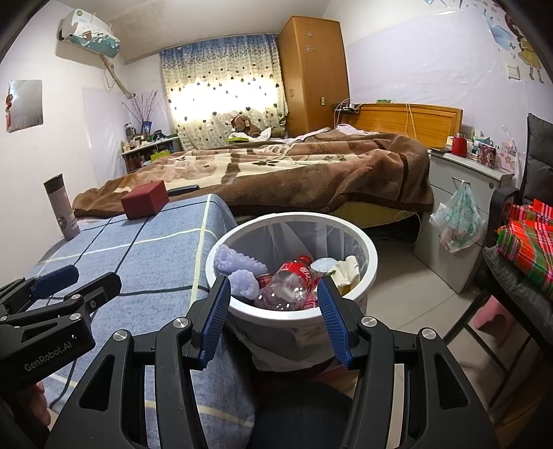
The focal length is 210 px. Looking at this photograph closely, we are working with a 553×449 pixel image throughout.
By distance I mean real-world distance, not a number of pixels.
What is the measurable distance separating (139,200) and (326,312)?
1.695 feet

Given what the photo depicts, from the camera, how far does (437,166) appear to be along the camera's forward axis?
690mm

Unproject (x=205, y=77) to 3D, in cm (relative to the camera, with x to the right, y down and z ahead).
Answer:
(-84.1, -194.5, 211.3)

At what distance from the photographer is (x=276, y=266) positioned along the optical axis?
15.71 inches

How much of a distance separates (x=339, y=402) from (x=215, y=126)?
2869mm

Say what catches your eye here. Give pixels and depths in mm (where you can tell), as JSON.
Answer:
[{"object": "grey thermos", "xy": [62, 207]}, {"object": "red label", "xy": [299, 269], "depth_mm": 317}, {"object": "blue checked table", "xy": [138, 263], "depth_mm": 303}, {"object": "white trash bin", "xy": [366, 242], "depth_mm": 282}, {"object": "dark red box", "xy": [145, 200], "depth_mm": 457}, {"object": "hanging plastic bag", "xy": [456, 221]}]

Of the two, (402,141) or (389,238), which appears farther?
(389,238)

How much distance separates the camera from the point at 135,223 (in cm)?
45.1

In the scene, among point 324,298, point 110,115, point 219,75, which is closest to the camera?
point 324,298

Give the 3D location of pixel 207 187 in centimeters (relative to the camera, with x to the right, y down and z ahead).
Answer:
(-25.8, -16.9, 82.4)

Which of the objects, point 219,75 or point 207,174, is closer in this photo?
point 207,174

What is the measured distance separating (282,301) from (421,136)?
54.58 inches

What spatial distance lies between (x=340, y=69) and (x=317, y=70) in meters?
0.289

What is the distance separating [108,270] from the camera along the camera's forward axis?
0.288 m

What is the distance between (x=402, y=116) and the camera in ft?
3.768

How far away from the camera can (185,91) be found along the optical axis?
213.4 centimetres

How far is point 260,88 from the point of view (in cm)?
231.3

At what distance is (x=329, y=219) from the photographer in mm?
357
